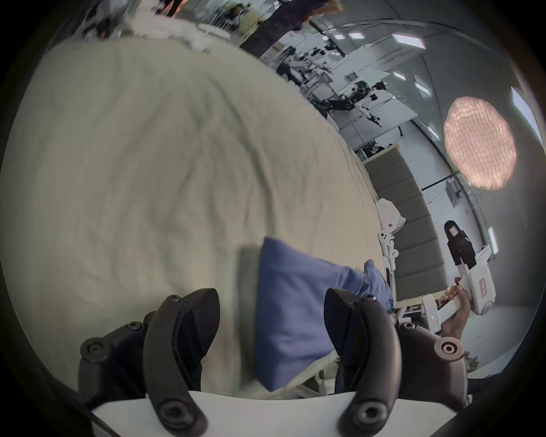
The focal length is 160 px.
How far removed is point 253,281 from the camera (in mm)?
153

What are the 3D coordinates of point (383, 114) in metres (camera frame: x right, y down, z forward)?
(2.154, -2.046, 2.218)

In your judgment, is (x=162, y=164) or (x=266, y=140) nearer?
(x=162, y=164)

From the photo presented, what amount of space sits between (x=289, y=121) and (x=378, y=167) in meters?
1.109

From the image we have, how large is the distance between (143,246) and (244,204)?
115 mm

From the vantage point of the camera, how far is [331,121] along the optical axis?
89.62 inches

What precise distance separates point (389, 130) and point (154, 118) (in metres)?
3.239

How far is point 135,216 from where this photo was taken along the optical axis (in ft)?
0.318

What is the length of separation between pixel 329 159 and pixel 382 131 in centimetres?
280.0

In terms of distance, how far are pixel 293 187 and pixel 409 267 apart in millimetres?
999

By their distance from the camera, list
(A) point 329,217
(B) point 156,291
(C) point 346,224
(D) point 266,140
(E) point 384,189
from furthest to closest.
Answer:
(E) point 384,189
(C) point 346,224
(A) point 329,217
(D) point 266,140
(B) point 156,291

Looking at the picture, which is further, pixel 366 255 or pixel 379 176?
pixel 379 176

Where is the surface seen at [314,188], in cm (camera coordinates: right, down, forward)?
(8.5, -6.4, 32.7)

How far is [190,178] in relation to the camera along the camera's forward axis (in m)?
0.145

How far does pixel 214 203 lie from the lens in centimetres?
15.5

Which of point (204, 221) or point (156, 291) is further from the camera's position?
point (204, 221)

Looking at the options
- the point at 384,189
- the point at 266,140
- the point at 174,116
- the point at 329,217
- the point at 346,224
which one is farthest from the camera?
the point at 384,189

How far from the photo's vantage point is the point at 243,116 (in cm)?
25.1

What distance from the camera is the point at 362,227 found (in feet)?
1.667

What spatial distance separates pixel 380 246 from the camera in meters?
0.678

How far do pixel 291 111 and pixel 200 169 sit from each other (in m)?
0.441

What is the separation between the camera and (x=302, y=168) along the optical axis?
1.067 ft

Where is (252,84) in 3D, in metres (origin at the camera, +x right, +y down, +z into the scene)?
(-0.058, -0.379, 0.349)
